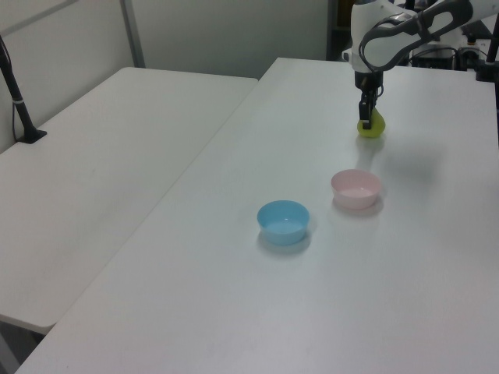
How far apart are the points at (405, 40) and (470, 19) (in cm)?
13.1
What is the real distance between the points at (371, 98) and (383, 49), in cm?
24.2
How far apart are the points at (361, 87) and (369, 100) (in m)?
0.043
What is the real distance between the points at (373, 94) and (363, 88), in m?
0.042
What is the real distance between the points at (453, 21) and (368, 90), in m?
0.330
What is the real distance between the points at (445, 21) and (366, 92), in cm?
32.6
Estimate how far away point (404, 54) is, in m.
1.058
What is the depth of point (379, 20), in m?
1.146
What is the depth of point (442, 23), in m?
0.975
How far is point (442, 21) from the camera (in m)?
0.972
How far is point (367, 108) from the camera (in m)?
1.271
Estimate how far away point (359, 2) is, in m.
1.145
